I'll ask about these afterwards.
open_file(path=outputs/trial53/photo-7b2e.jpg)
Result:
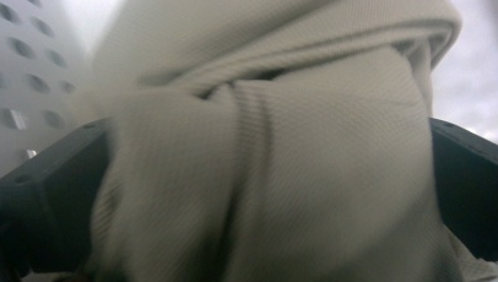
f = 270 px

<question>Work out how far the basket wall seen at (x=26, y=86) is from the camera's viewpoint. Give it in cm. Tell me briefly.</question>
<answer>I'd say 10.2 cm.</answer>
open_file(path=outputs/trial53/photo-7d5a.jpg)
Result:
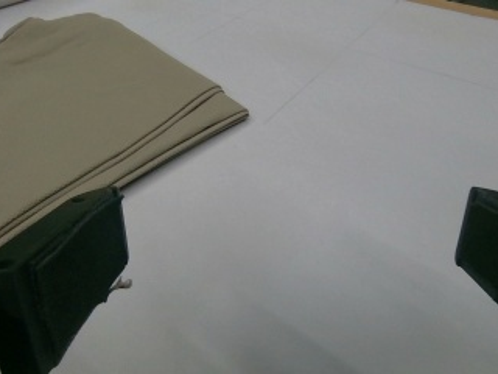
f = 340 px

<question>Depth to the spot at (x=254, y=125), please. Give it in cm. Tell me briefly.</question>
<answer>22.3 cm.</answer>
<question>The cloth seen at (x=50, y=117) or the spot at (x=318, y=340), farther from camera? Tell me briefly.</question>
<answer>That's the cloth seen at (x=50, y=117).</answer>
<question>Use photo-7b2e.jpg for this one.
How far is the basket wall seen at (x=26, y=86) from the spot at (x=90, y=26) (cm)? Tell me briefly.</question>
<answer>Somewhere around 5.3 cm.</answer>
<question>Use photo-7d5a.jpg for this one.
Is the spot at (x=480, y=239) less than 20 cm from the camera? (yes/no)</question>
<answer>Yes</answer>
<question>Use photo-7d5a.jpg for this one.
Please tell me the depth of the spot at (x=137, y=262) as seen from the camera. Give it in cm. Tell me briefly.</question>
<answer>15.6 cm or so.</answer>
